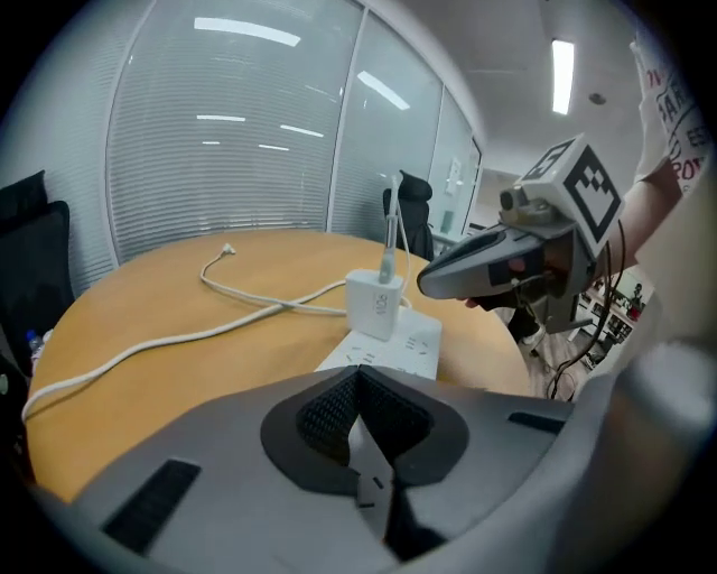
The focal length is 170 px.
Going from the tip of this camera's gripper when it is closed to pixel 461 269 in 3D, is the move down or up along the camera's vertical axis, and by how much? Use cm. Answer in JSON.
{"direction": "up", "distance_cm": 6.4}

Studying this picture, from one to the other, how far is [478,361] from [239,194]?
920 millimetres

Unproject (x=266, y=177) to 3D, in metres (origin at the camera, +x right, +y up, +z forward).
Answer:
(-0.408, 0.484, 0.633)

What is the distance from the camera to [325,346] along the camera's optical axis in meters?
0.169

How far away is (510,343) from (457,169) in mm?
2433

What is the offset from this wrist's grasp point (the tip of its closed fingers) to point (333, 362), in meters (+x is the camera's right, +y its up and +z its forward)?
(-0.027, -0.010, 0.019)

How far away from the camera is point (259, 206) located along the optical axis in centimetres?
67.7

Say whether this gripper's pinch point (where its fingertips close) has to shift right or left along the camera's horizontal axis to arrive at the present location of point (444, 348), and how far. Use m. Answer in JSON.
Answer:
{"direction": "right", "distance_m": 0.099}

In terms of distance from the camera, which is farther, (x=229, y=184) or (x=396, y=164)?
(x=396, y=164)

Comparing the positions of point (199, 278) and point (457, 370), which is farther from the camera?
point (199, 278)

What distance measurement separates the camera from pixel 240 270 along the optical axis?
29.8 cm

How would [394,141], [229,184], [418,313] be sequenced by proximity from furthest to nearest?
1. [394,141]
2. [229,184]
3. [418,313]

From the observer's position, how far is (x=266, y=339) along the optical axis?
163mm

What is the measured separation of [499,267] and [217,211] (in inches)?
34.87

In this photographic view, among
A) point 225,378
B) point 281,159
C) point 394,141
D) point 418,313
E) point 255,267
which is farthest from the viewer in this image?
point 394,141

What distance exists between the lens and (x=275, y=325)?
184mm

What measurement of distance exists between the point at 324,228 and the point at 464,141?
90.25 inches

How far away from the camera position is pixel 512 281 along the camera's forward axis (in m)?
0.089

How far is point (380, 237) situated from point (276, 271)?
1.119 meters

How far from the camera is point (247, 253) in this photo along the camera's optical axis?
1.270 ft

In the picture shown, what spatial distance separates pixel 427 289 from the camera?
13.0 centimetres

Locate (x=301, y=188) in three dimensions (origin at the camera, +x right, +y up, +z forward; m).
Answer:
(-0.277, 0.486, 0.766)

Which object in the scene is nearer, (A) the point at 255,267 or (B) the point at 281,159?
(A) the point at 255,267

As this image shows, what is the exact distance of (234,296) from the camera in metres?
0.220

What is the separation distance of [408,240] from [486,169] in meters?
3.145

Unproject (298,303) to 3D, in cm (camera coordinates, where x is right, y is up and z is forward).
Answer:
(-8.1, -2.6, 22.8)

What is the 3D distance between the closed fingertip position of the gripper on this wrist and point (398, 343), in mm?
59
